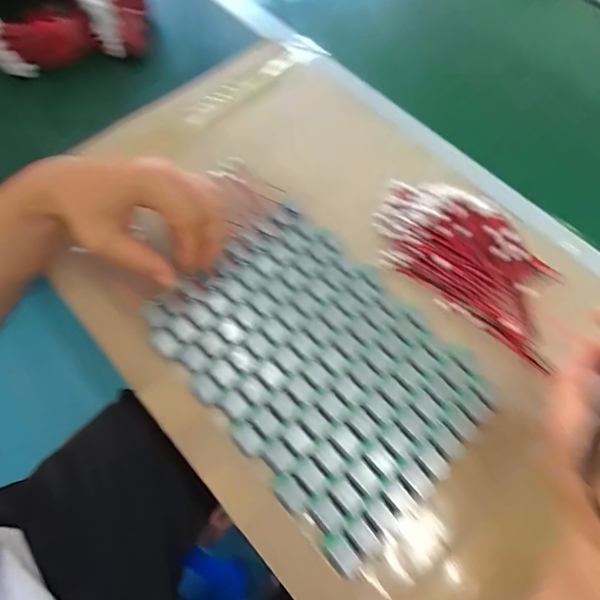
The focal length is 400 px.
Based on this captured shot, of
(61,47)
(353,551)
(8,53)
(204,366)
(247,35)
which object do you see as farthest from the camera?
(247,35)

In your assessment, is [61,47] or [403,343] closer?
[403,343]

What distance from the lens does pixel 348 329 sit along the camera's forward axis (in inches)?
14.21

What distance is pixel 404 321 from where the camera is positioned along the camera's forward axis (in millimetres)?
368

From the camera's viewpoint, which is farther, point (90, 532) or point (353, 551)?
point (90, 532)

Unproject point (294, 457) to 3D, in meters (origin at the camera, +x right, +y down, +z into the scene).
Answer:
(-0.005, 0.125, 0.316)

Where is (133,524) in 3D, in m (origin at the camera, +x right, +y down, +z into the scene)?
(-0.217, 0.291, 0.504)

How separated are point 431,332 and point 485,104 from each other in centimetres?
89.8

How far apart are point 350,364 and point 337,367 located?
1.2 cm

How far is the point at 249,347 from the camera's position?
34.9 cm

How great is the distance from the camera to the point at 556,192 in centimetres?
107.3

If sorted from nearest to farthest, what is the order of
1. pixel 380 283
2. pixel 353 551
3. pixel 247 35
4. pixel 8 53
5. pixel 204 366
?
pixel 353 551
pixel 204 366
pixel 380 283
pixel 8 53
pixel 247 35

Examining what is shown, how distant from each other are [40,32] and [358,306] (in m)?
0.515

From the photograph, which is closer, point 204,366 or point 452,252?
point 204,366

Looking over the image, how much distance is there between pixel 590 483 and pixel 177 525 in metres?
0.472

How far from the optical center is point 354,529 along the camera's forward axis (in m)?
0.298

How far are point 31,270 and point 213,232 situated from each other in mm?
181

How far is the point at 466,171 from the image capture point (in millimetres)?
461

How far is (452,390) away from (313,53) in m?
0.467

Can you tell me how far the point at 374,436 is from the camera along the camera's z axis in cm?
32.6

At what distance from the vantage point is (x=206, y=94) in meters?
0.488

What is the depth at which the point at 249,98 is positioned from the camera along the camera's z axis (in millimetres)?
470

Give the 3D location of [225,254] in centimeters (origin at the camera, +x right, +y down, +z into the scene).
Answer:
(-7.2, -4.4, 38.1)
